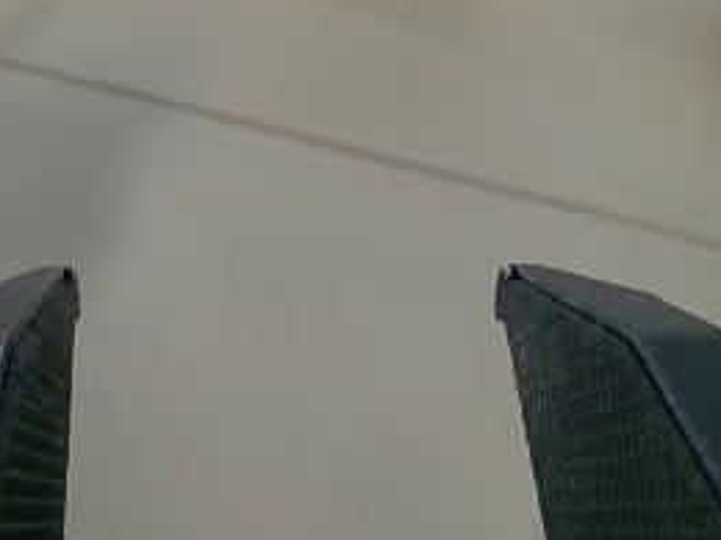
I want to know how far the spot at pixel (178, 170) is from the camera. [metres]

The camera is 0.272 metres from the spot at pixel (178, 170).

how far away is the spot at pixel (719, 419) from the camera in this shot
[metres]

I'd estimate 0.072 metres.

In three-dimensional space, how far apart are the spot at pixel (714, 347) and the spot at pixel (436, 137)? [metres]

Approximately 0.231 metres.

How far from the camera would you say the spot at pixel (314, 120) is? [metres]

Around 0.304 metres.

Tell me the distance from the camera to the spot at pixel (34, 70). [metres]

Close to 0.309 metres.

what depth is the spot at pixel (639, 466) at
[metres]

Approximately 0.076 metres.

